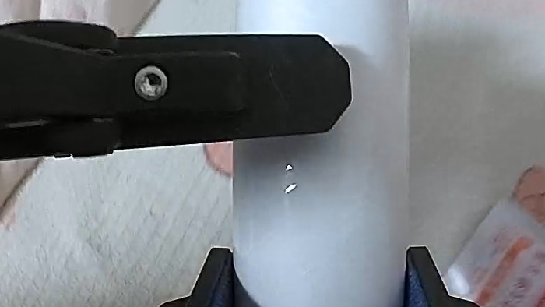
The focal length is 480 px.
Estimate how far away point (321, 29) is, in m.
0.104
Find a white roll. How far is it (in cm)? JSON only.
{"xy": [321, 207], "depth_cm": 10.5}
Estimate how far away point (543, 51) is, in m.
0.329
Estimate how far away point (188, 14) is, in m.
0.390
